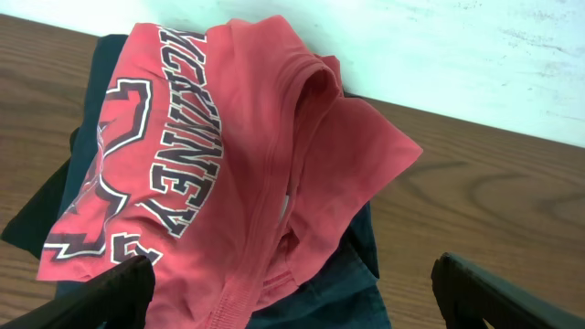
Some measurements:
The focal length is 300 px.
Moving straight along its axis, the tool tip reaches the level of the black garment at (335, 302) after 0.077 m.
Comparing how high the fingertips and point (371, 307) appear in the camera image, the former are higher.
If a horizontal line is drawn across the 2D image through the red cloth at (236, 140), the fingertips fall below it.
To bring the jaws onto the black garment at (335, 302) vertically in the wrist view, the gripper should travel 0.109 m down.
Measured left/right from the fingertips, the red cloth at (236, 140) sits 0.044 m to the left.
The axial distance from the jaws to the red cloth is 0.140 m.
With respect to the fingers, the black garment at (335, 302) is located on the right.
